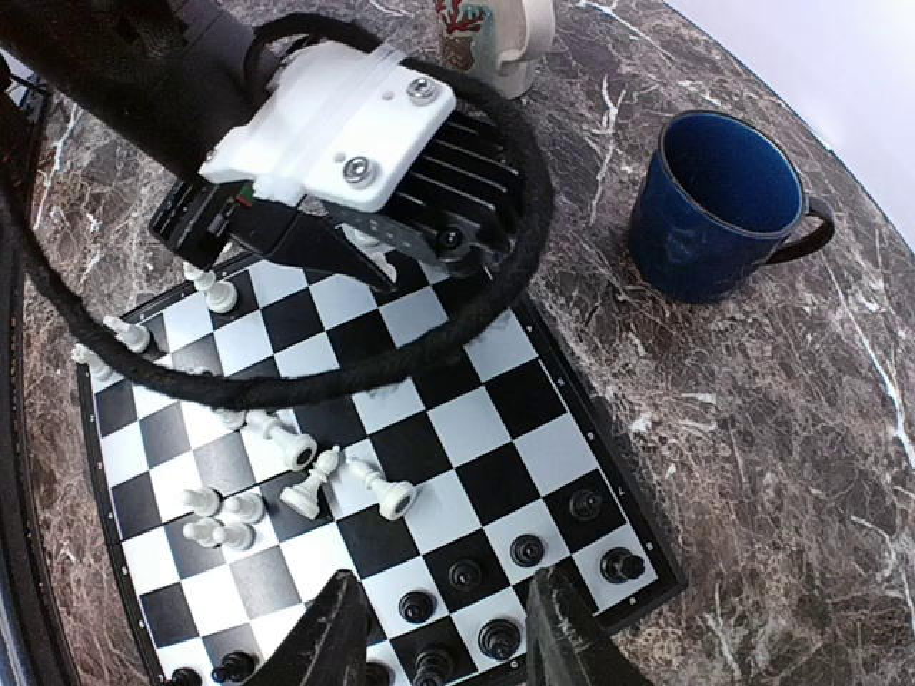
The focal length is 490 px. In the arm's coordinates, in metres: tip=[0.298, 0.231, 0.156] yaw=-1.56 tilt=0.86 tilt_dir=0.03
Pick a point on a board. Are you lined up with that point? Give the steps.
Board: at (493, 432)
Where the gripper would land if lowered straight down: (453, 569)
Gap right in the picture ≈ 0.021 m
Gap up in the picture ≈ 0.066 m
Picture right, in the arm's axes = (cos(yaw), sin(yaw)) = (cos(-1.56), sin(-1.56)) = (0.011, -1.000)
Picture up, in the arm's axes = (-sin(yaw), cos(yaw)) = (1.000, 0.011)
Move = gap right · picture right + gap up · picture up = 0.021 · (0.011, -1.000) + 0.066 · (1.000, 0.011) = (0.066, -0.020) m
New position = tip + move = (0.298, 0.231) + (0.066, -0.020) = (0.364, 0.211) m
Distance to move = √(0.066² + (-0.020)²) = 0.069 m
Lined up (within 0.02 m)? 0.069 ≥ 0.02, so no
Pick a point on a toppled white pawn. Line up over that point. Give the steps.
Toppled white pawn: at (395, 496)
Where the gripper would land if lowered straight down: (453, 569)
Gap right in the picture ≈ -0.025 m
Gap up in the picture ≈ 0.032 m
Picture right, in the arm's axes = (cos(yaw), sin(yaw)) = (cos(-1.56), sin(-1.56)) = (0.011, -1.000)
Picture up, in the arm's axes = (-sin(yaw), cos(yaw)) = (1.000, 0.011)
Move = gap right · picture right + gap up · picture up = -0.025 · (0.011, -1.000) + 0.032 · (1.000, 0.011) = (0.032, 0.025) m
New position = tip + move = (0.298, 0.231) + (0.032, 0.025) = (0.330, 0.256) m
Distance to move = √(0.032² + 0.025²) = 0.041 m
Lined up before moving (within 0.02 m)? 0.041 ≥ 0.02, so no
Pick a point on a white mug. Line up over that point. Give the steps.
White mug: at (493, 39)
Where the gripper would land if lowered straight down: (453, 569)
Gap right in the picture ≈ 0.033 m
Gap up in the picture ≈ 0.320 m
Picture right, in the arm's axes = (cos(yaw), sin(yaw)) = (cos(-1.56), sin(-1.56)) = (0.011, -1.000)
Picture up, in the arm's axes = (-sin(yaw), cos(yaw)) = (1.000, 0.011)
Move = gap right · picture right + gap up · picture up = 0.033 · (0.011, -1.000) + 0.320 · (1.000, 0.011) = (0.320, -0.029) m
New position = tip + move = (0.298, 0.231) + (0.320, -0.029) = (0.618, 0.202) m
Distance to move = √(0.320² + (-0.029)²) = 0.321 m
Lined up before moving (within 0.02 m)? 0.321 ≥ 0.02, so no
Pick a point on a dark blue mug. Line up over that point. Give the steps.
Dark blue mug: at (722, 200)
Where the gripper would land if lowered straight down: (453, 569)
Gap right in the picture ≈ 0.175 m
Gap up in the picture ≈ 0.201 m
Picture right, in the arm's axes = (cos(yaw), sin(yaw)) = (cos(-1.56), sin(-1.56)) = (0.011, -1.000)
Picture up, in the arm's axes = (-sin(yaw), cos(yaw)) = (1.000, 0.011)
Move = gap right · picture right + gap up · picture up = 0.175 · (0.011, -1.000) + 0.201 · (1.000, 0.011) = (0.203, -0.173) m
New position = tip + move = (0.298, 0.231) + (0.203, -0.173) = (0.501, 0.058) m
Distance to move = √(0.203² + (-0.173)²) = 0.267 m
Lined up before moving (within 0.02 m)? 0.267 ≥ 0.02, so no
